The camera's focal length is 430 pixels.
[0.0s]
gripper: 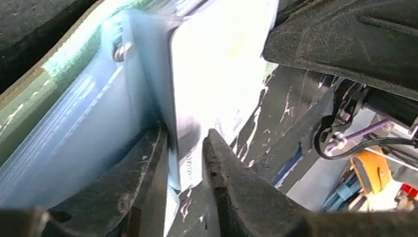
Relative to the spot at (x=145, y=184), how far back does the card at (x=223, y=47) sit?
39 millimetres
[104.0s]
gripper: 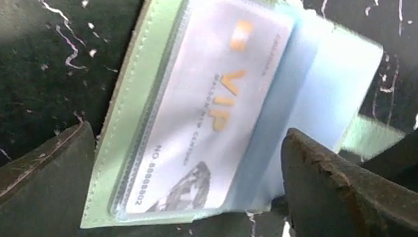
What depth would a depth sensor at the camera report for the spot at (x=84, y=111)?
146 millimetres
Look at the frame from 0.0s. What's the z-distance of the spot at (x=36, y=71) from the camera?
90 millimetres
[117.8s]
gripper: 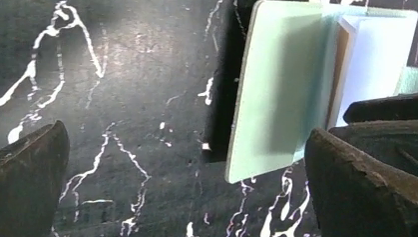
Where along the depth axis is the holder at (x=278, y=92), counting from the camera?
250 millimetres
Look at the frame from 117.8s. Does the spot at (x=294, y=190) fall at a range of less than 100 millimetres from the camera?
no
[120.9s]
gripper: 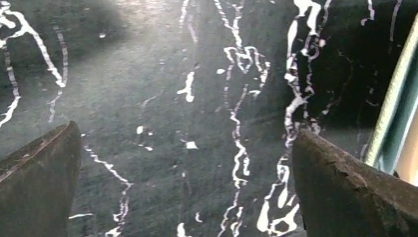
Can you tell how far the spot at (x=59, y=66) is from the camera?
173 millimetres
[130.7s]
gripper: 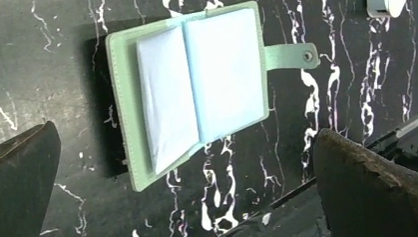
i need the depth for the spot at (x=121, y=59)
257 millimetres
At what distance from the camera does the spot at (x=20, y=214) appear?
116 millimetres
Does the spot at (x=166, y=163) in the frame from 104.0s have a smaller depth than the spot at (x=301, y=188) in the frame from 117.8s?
yes
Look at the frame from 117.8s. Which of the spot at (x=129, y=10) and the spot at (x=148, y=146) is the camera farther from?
the spot at (x=148, y=146)
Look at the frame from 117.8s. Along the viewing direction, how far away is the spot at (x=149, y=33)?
207 millimetres
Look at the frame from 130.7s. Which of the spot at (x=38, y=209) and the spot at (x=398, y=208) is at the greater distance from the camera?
the spot at (x=38, y=209)
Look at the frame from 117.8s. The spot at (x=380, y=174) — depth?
100 millimetres
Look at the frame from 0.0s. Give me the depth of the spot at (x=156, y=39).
106 millimetres
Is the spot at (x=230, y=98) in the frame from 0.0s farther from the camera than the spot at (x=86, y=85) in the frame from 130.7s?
no
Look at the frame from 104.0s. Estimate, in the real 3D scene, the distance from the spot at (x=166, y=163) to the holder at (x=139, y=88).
36 millimetres
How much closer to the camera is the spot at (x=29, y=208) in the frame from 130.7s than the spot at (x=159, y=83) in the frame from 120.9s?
81 millimetres
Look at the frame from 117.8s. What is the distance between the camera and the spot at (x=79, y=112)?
205 millimetres
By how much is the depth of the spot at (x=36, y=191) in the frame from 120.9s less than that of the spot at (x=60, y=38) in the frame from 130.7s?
150 millimetres
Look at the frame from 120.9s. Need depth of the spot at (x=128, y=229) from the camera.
236 millimetres
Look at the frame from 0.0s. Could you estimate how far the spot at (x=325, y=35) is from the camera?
158 millimetres
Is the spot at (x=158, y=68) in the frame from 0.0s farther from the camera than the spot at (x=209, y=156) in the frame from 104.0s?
no
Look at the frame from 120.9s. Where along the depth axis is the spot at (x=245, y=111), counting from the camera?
245 millimetres
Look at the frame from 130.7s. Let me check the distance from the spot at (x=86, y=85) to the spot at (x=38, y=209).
155 millimetres
